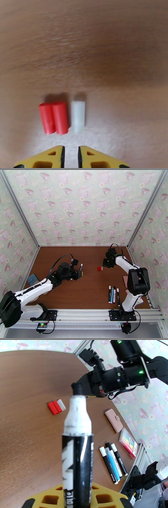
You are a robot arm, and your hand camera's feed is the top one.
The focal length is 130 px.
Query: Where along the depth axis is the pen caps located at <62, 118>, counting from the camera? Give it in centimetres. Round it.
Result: 15 centimetres
